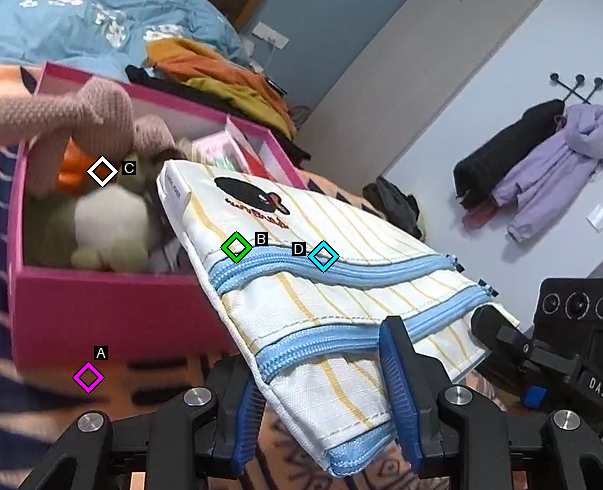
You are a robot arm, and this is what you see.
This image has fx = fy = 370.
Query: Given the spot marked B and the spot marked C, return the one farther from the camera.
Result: The spot marked C
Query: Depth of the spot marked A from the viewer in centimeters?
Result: 21.5 centimeters
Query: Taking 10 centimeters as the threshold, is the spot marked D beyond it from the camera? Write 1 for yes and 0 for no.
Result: 1
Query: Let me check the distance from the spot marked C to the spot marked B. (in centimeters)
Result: 21.0 centimeters
